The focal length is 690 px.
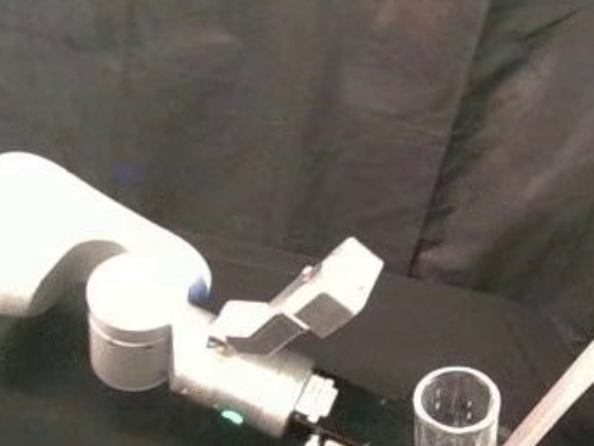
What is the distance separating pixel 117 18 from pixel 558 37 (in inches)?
19.21

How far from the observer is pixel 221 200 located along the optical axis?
0.884 metres

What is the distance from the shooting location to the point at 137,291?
1.475ft

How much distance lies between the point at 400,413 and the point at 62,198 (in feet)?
0.890

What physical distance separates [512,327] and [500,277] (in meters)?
0.077

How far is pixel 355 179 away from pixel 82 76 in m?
0.332

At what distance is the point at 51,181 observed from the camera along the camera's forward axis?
1.625 feet

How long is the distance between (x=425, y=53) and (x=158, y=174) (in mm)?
353

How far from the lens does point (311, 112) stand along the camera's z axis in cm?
81.8

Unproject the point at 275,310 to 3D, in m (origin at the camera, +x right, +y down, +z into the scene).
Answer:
(-0.012, 0.050, 0.397)

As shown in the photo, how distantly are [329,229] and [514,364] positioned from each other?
0.938ft

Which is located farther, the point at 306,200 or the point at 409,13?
the point at 306,200

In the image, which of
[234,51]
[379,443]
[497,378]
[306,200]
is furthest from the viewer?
[306,200]

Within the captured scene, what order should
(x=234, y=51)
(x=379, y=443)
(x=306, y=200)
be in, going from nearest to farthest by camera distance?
(x=379, y=443) → (x=234, y=51) → (x=306, y=200)

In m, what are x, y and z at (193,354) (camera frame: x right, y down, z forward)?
(-0.065, 0.084, 0.449)

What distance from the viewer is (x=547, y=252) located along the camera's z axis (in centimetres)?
86.3

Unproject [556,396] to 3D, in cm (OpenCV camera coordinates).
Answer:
(21.8, 14.6, 55.0)

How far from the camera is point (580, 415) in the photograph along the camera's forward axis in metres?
0.710

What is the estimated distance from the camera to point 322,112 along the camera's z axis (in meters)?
0.816

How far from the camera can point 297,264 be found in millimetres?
870

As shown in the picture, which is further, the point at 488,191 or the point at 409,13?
the point at 488,191

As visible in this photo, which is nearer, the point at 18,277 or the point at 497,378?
the point at 18,277

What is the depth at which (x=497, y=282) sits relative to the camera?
897mm
